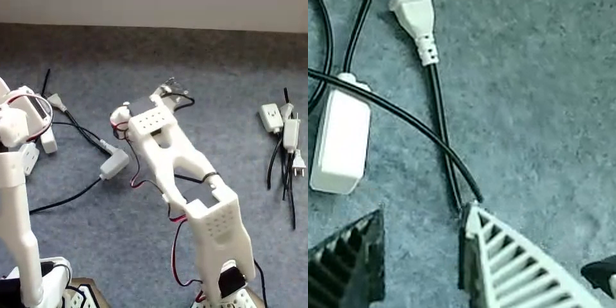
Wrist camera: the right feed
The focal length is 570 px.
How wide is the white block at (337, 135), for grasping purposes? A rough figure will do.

The white block at (337, 135): about 2 centimetres.

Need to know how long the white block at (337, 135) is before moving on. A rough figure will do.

My estimate is 5 centimetres.

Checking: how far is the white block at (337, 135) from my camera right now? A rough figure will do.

The camera is 26 centimetres from the white block at (337, 135).

